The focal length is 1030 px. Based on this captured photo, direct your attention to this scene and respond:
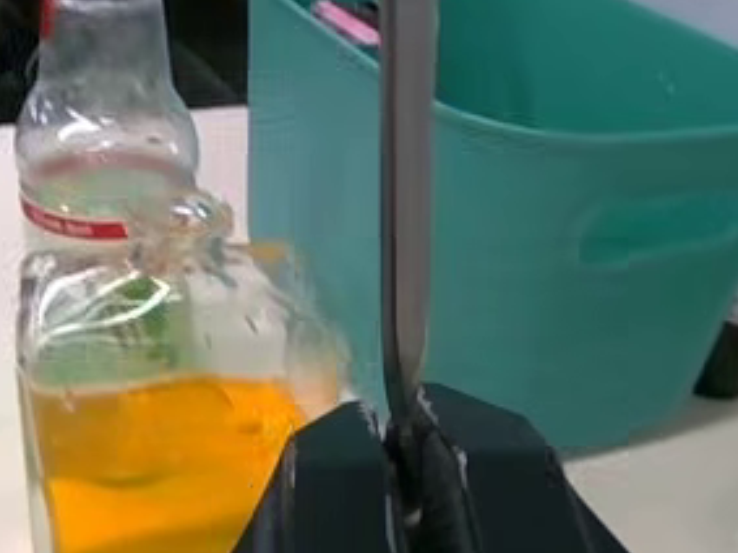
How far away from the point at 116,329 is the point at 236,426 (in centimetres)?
4.2

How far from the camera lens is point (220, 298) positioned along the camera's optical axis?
270 mm

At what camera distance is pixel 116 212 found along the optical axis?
34.0cm

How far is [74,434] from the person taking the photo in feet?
0.887

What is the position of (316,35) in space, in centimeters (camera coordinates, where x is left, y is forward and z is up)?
(2.1, 41.6, 9.5)

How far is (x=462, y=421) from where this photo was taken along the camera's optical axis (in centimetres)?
8.3

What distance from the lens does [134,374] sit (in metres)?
0.269

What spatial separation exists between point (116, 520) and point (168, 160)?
12.3cm

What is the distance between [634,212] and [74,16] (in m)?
0.195

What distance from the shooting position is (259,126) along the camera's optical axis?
491 mm

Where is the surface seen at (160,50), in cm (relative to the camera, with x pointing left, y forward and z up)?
(6.9, 33.7, 7.3)

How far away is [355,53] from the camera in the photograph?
38.7cm

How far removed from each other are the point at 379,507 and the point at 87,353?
210 mm

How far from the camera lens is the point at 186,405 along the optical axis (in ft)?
0.899

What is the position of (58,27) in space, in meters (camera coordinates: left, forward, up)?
(0.099, 0.327, 0.079)

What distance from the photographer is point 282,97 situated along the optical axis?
45.7cm

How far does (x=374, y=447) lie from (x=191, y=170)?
0.287m
